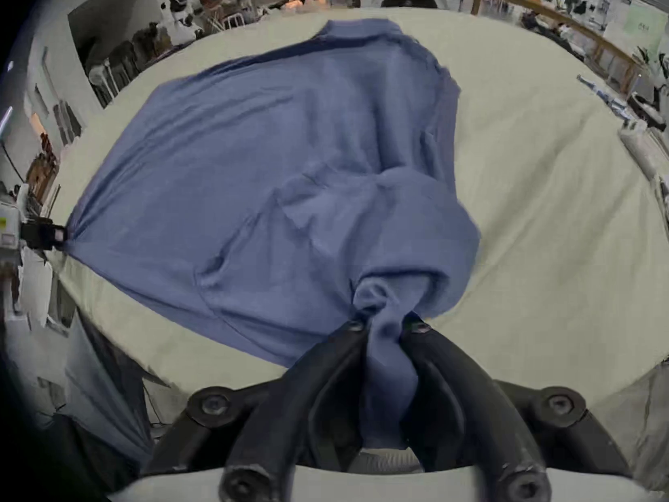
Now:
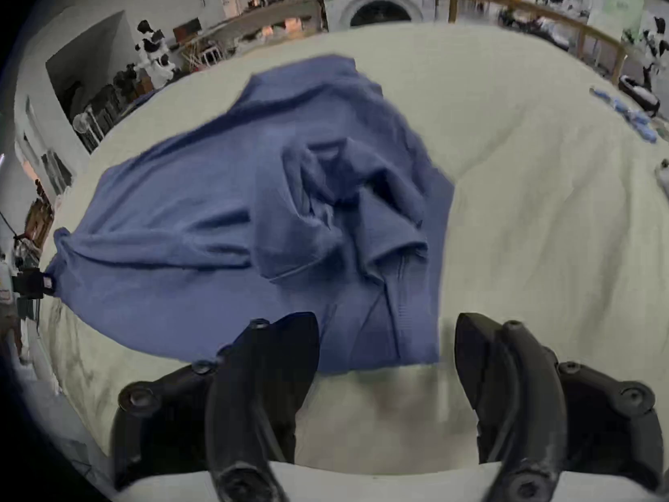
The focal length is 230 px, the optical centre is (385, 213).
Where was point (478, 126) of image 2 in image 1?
[480, 73]
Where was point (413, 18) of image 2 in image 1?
[439, 7]
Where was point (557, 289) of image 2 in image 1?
[522, 139]
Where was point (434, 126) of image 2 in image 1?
[452, 69]
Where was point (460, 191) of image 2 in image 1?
[466, 94]
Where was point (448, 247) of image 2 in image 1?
[459, 111]
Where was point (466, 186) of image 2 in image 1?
[469, 93]
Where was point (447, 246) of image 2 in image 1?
[458, 110]
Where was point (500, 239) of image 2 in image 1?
[488, 114]
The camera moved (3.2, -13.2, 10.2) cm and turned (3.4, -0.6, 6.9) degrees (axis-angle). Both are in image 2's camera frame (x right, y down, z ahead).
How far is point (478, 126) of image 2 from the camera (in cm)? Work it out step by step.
Same point in image 1: (480, 73)
Lens distortion: too large to triangulate
Estimated depth ≈ 21.3 cm
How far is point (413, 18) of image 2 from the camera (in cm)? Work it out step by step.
Same point in image 1: (439, 7)
Lens distortion: too large to triangulate
Estimated depth ≈ 94.4 cm
